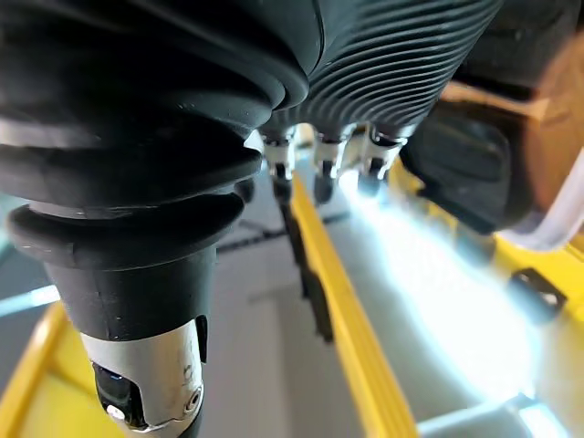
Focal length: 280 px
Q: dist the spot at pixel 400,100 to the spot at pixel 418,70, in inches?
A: 0.6 inches
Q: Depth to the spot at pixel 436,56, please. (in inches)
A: 3.1 inches
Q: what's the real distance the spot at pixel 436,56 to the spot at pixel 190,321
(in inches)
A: 3.9 inches
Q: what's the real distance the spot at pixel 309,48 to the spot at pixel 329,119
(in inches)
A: 2.0 inches
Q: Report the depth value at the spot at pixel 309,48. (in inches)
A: 2.4 inches
